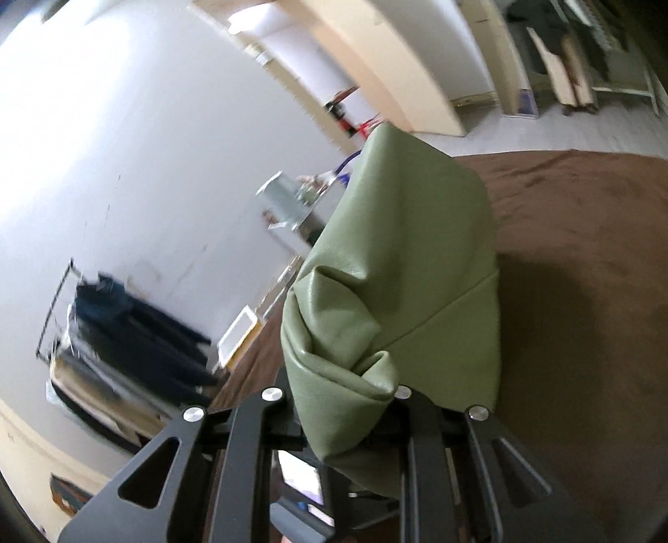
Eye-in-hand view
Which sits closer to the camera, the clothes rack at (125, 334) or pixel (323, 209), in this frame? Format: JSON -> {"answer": "clothes rack at (125, 334)"}
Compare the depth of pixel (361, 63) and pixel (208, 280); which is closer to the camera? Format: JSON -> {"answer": "pixel (208, 280)"}
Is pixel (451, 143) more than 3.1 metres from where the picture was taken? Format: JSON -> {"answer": false}
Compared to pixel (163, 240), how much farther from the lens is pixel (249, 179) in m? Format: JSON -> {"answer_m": 0.22}
